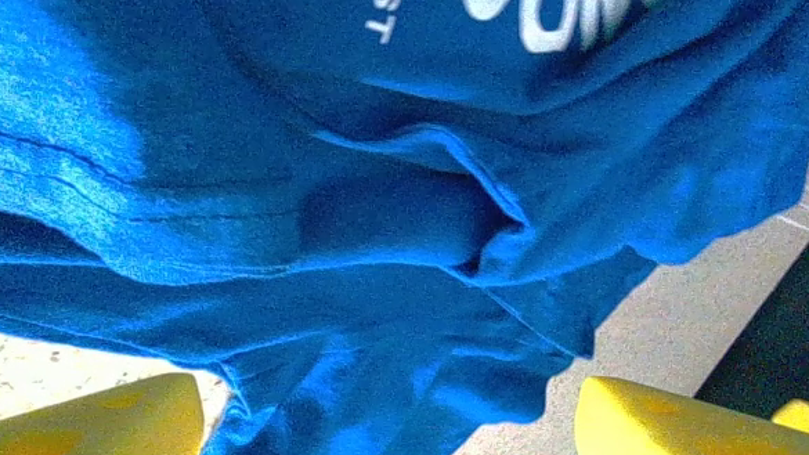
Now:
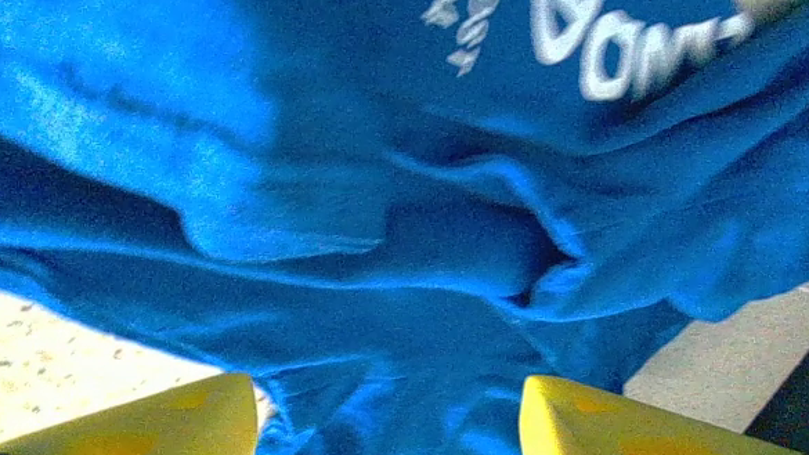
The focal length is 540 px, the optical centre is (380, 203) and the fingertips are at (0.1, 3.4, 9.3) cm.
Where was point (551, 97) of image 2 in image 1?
[488, 55]
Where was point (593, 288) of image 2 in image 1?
[543, 250]
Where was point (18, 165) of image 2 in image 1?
out of view
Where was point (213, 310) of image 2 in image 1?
[146, 305]
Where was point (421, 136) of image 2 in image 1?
[347, 110]
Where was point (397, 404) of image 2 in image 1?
[359, 373]
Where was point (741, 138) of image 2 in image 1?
[695, 81]
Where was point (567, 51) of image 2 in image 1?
[501, 5]
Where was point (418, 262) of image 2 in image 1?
[358, 240]
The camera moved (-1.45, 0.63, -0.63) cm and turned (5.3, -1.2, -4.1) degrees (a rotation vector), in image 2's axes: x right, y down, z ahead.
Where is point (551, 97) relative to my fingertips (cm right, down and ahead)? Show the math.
Same point in image 1: (488, 55)
Lens distortion: small
Without the rotation = (488, 55) rotated by (-5.3, 1.2, 4.1) degrees = (506, 115)
Shift in x = 506 − 551 = -45 px
Pixels from centre = 506 − 380 = 126 px
Depth = (focal length × move right − pixels from centre × move ahead) ÷ shift = (540 × (-1.45) − 126 × (-0.63)) ÷ (-45) = (-783 − (-79.38)) ÷ (-45) = -703.62 ÷ (-45) = 15.6 cm
Right of the camera = (x − centre x) × depth ÷ focal length = (551 − 380) × 15.6 ÷ 540 = 4.9 cm
Down from the camera = (y − centre y) × depth ÷ focal length = (97 − 203) × 15.6 ÷ 540 = -3.1 cm
From the fingertips = (right, down, depth) − fingertips = (4.9, -3.1, 15.6) − (0.1, 3.4, 9.3) = (4.8, -6.5, 6.3) cm
If I closed now, would that point be between the fingertips? no
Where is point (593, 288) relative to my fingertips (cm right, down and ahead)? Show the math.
Same point in image 1: (543, 250)
Lens distortion: small
Without the rotation = (543, 250) rotated by (-5.3, 1.2, 4.1) degrees = (552, 314)
Shift in x = 552 − 593 = -41 px
Pixels from centre = 552 − 380 = 172 px
Depth = (focal length × move right − pixels from centre × move ahead) ÷ shift = (540 × (-1.45) − 172 × (-0.63)) ÷ (-41) = (-783 − (-108.36)) ÷ (-41) = -674.64 ÷ (-41) = 16.5 cm
Right of the camera = (x − centre x) × depth ÷ focal length = (593 − 380) × 16.5 ÷ 540 = 6.5 cm
Down from the camera = (y − centre y) × depth ÷ focal length = (288 − 203) × 16.5 ÷ 540 = 2.6 cm
From the fingertips = (right, down, depth) − fingertips = (6.5, 2.6, 16.5) − (0.1, 3.4, 9.3) = (6.4, -0.8, 7.2) cm
If I closed now, would that point be between the fingertips? no
